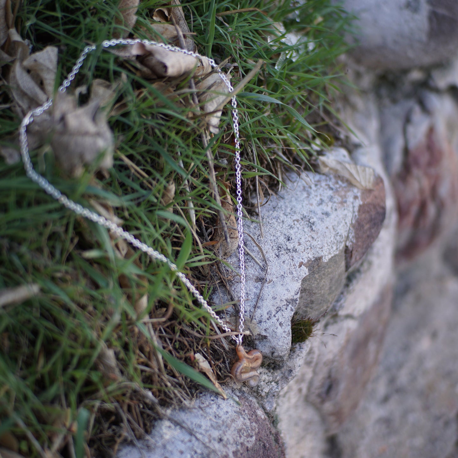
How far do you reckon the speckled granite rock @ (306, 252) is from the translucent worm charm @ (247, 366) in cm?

8 cm

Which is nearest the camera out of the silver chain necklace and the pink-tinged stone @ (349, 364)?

the silver chain necklace

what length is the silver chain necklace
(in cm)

19 cm

